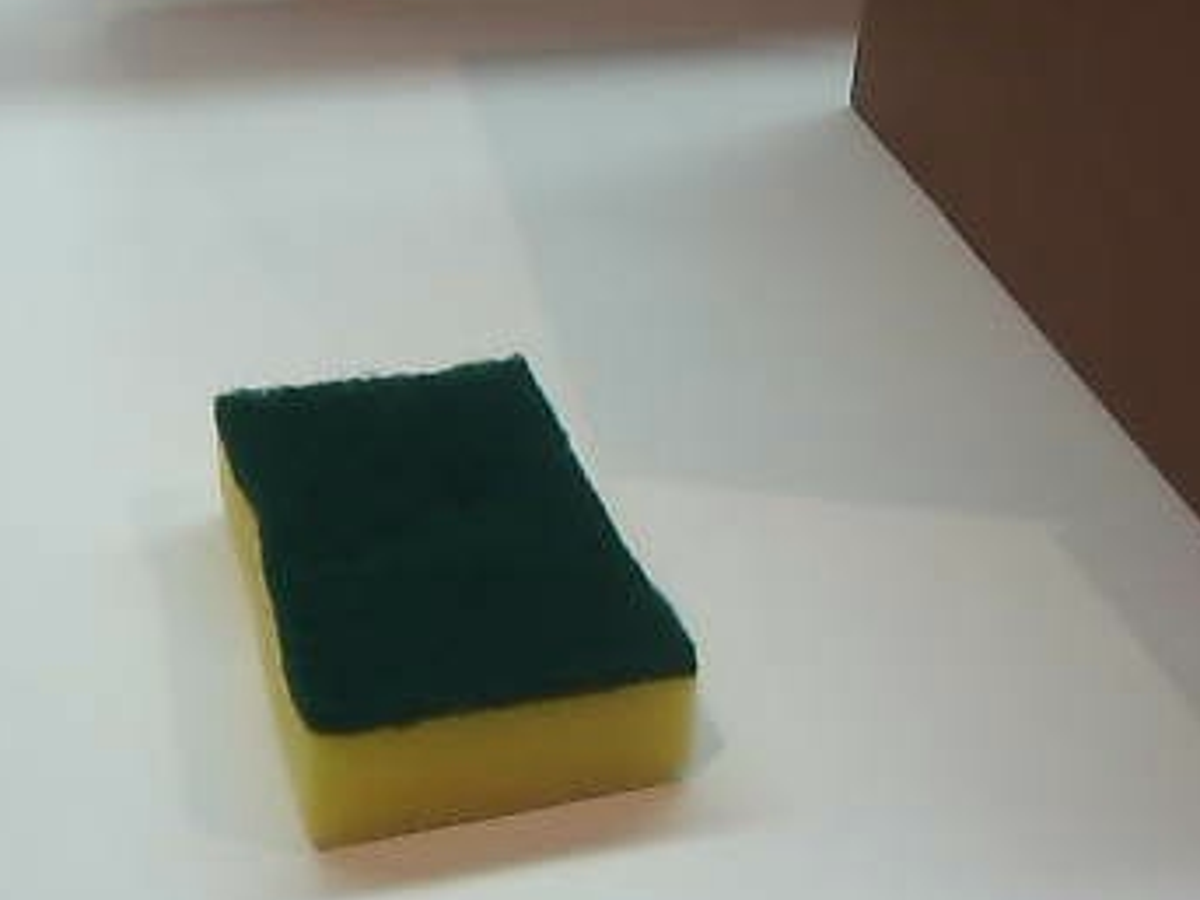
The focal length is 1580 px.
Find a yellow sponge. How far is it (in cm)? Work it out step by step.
Pixel: (453, 597)
Opposite edges: (262, 624), (633, 552)
Size in pixels = sqrt((633 - 262)^2 + (624 - 552)^2) = 378 px
Real size ≈ 6.9 cm
Depth = focal length * real size / size in pixels = 1580 * 6.9 / 378 = 28.8 cm
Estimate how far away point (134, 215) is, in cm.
46.2
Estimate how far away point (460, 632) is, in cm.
27.5
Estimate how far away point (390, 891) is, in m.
0.264
